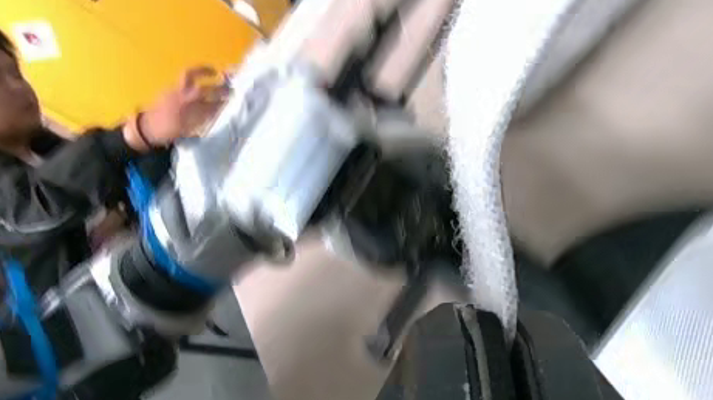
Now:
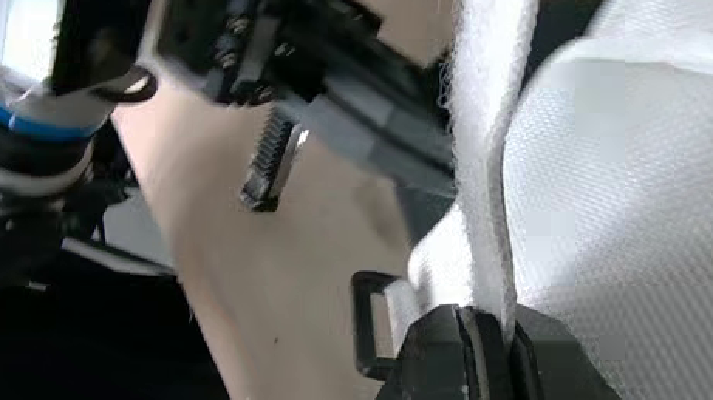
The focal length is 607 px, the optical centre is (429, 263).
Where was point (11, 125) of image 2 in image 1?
[172, 273]
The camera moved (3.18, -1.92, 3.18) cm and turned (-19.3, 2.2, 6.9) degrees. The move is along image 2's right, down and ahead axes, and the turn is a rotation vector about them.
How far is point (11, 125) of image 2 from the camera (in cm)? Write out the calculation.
Same point in image 1: (172, 273)
Lens distortion: small
Corrected for the turn = (172, 273) rotated by (19.3, -2.2, -6.9) degrees = (122, 96)
Shift in x = 122 - 11 = 111 px
Pixels from centre = 122 - 429 = -307 px
Depth = (focal length * move right - pixels from centre * move ahead) / shift = (607 * 3.18 - (-307) * 3.18) / 111 = (1930.26 - (-976.26)) / 111 = 2906.52 / 111 = 26.2 cm
